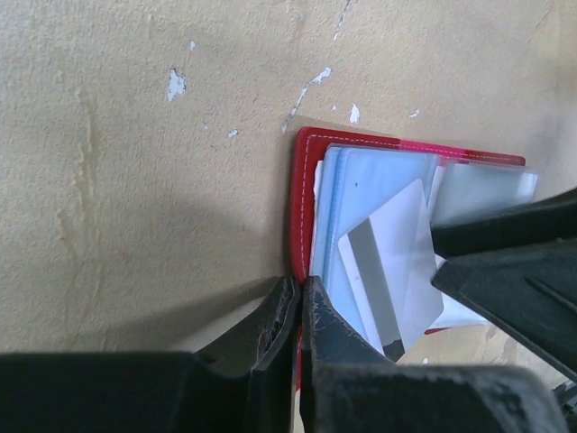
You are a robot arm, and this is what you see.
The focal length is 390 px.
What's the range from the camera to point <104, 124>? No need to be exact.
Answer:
4 in
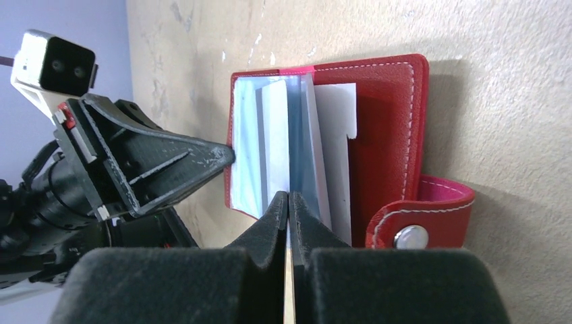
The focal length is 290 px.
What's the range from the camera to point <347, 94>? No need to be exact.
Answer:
5 in
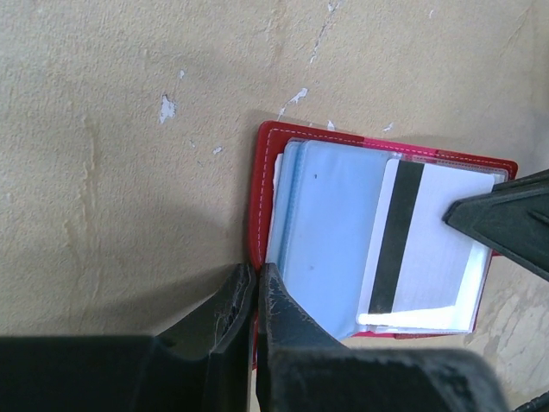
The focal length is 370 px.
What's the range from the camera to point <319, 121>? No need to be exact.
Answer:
6 in
